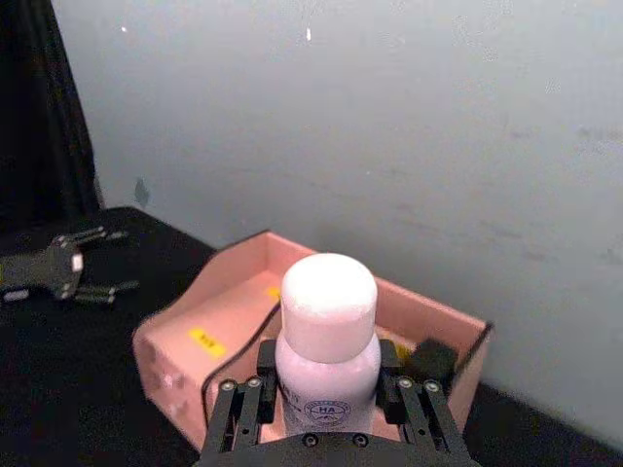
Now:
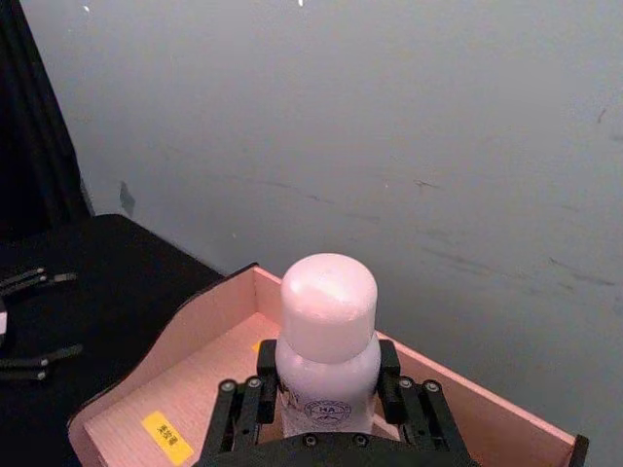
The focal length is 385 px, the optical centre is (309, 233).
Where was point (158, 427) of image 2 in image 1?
[199, 336]
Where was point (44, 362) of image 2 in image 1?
[111, 291]
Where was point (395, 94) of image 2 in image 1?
[375, 104]
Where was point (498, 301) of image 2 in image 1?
[448, 254]
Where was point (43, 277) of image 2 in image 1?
[103, 234]
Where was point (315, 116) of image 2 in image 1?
[316, 119]
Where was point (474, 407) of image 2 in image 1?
[425, 313]
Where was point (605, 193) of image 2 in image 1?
[511, 170]
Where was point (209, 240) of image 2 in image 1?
[219, 225]
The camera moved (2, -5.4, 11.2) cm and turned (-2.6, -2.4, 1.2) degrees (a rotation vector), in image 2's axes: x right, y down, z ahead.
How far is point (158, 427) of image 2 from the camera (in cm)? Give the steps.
In image 1: (199, 336)
Lens distortion: small
Corrected for the turn = (199, 336) rotated by (2.6, 2.4, -1.2) degrees = (219, 319)
Disparity in y = 319 - 427 = -108 px
Pixels from centre = 319 - 233 = 86 px
Depth = (focal length * move down - pixels from centre * move ahead) / disparity = (385 * (-5.4) - 86 * 11.2) / (-108) = (-2079 - 963.2) / (-108) = -3042.2 / (-108) = 28.2 cm
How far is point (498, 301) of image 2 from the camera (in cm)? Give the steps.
In image 1: (448, 254)
Lens distortion: small
Corrected for the turn = (448, 254) rotated by (2.6, 2.4, -1.2) degrees = (467, 234)
Disparity in y = 234 - 301 = -67 px
Pixels from centre = 234 - 233 = 1 px
Depth = (focal length * move down - pixels from centre * move ahead) / disparity = (385 * (-5.4) - 1 * 11.2) / (-67) = (-2079 - 11.2) / (-67) = -2090.2 / (-67) = 31.2 cm
